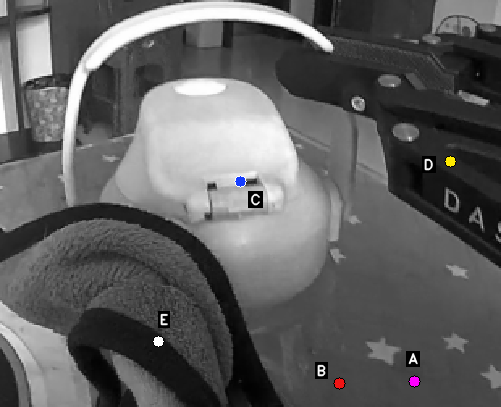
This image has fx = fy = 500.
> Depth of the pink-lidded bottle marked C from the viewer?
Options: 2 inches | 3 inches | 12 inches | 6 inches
6 inches
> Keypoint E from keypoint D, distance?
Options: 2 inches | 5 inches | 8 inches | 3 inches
3 inches
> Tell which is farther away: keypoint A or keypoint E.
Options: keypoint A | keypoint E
keypoint A
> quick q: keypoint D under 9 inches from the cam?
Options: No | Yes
Yes
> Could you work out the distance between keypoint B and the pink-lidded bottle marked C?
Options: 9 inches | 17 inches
9 inches
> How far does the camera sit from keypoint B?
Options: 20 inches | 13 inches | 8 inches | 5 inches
13 inches
